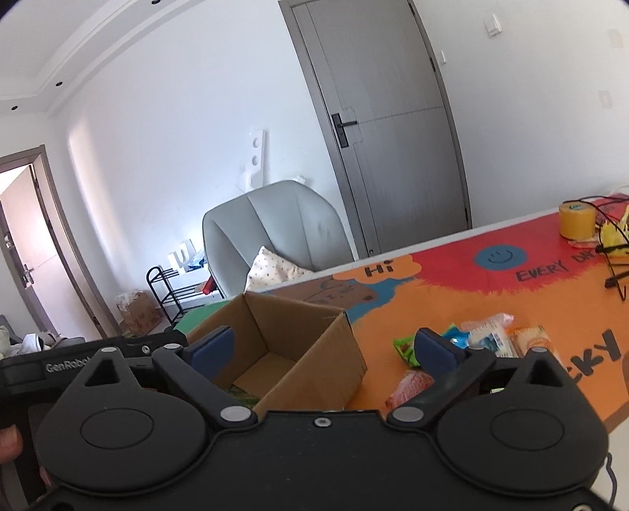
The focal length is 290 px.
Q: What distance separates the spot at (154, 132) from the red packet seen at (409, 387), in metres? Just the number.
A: 2.32
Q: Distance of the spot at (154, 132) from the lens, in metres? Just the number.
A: 1.80
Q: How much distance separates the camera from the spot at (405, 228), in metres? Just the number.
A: 2.03
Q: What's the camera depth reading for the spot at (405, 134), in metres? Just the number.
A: 1.77
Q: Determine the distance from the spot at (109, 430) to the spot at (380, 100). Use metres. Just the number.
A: 2.01
